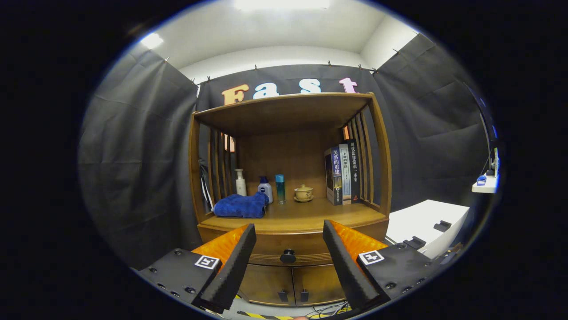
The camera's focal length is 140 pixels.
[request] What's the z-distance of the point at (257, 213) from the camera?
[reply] 42.6cm.
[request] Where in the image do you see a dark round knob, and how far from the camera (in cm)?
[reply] (288, 256), 29.8cm
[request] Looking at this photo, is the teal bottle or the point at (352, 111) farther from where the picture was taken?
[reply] The teal bottle.
